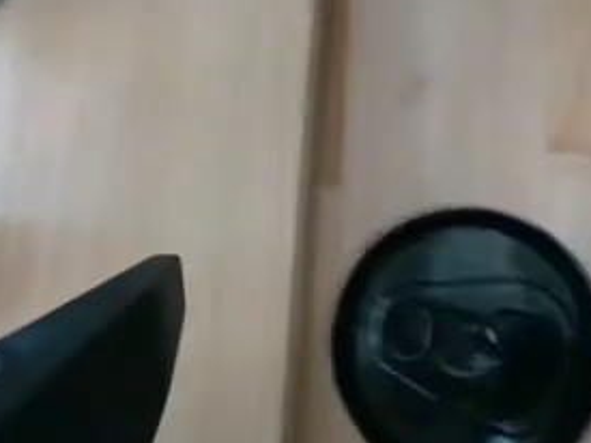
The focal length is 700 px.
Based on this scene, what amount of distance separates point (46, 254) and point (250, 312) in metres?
0.10

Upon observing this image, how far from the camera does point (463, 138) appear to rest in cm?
29.7

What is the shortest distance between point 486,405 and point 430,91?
0.20 meters

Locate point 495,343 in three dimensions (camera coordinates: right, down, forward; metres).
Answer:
(0.039, 0.024, 0.137)

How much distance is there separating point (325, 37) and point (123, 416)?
0.26 meters

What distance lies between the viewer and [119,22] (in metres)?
0.31

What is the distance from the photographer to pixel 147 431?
0.10 m

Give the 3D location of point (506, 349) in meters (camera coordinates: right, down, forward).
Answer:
(0.041, 0.025, 0.136)

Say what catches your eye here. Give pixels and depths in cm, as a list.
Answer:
- round black-topped can (471,347): 13.8 cm

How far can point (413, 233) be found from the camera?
14.4cm

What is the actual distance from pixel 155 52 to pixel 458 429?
22.0 cm

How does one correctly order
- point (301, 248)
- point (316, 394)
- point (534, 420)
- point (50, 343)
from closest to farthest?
point (50, 343)
point (534, 420)
point (301, 248)
point (316, 394)

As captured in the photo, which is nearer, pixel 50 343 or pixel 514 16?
pixel 50 343

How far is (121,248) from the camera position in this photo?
11.50 inches

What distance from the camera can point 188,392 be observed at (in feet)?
0.90

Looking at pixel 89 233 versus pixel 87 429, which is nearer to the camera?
pixel 87 429

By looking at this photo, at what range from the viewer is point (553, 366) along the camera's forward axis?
133mm

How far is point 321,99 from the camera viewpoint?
11.99 inches
